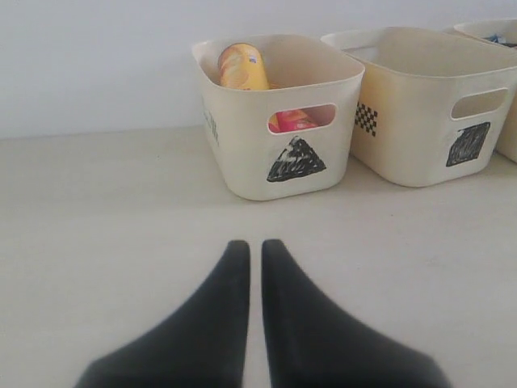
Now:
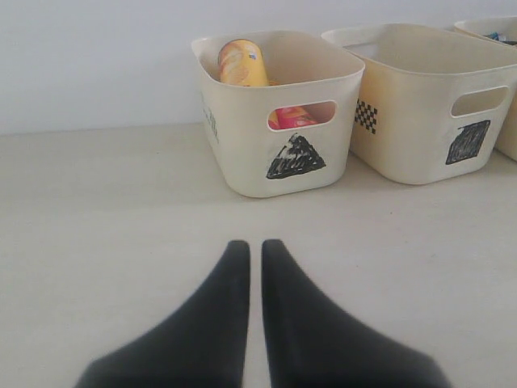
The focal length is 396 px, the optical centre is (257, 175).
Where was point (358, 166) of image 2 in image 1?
[358, 169]
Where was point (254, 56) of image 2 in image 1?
[254, 60]
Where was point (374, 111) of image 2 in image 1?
[374, 113]
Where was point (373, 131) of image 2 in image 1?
[373, 133]
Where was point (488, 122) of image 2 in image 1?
[488, 124]
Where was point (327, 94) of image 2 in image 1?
[327, 97]
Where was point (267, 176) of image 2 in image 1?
[268, 179]
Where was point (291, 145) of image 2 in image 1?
[291, 148]
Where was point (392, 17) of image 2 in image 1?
[391, 20]
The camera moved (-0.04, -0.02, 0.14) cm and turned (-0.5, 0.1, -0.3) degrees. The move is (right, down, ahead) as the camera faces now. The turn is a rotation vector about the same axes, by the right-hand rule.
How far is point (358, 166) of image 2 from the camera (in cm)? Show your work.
Same point in image 1: (358, 169)
Lens distortion: small
Without the rotation = (358, 169) rotated by (0.5, -0.1, 0.3) degrees = (357, 166)
Disparity in x = 357 − 358 = -1 px, too small to triangulate
Depth ≈ 53.8 cm
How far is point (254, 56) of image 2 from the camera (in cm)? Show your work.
Same point in image 1: (254, 60)
Lens distortion: small
Without the rotation = (254, 60) rotated by (0.5, -0.1, 0.3) degrees = (254, 56)
Disparity in x = 254 − 254 = 0 px, too small to triangulate
Depth ≈ 54.8 cm
